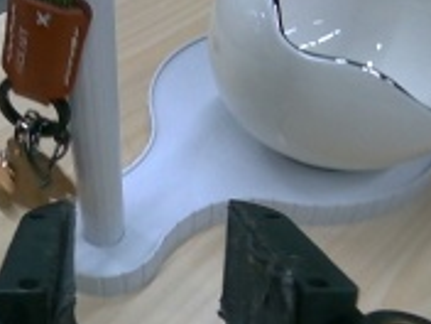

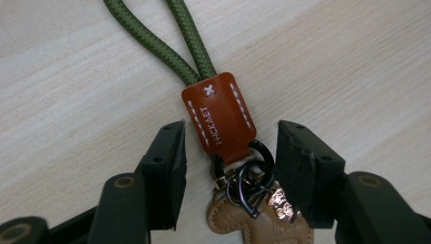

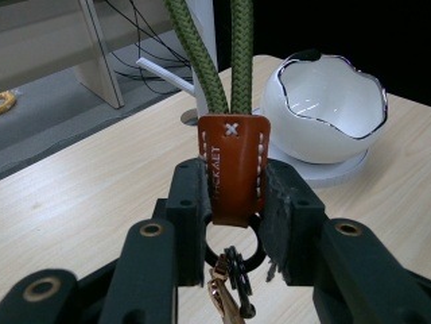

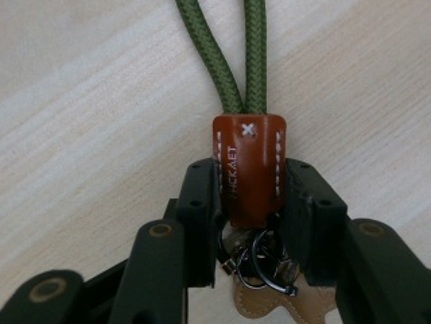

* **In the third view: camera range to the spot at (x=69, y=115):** 208.0 cm
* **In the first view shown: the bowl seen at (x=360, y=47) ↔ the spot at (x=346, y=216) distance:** 10.3 cm
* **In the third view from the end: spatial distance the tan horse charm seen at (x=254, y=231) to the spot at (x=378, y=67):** 11.2 cm
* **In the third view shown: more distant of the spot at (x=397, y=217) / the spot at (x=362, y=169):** the spot at (x=362, y=169)
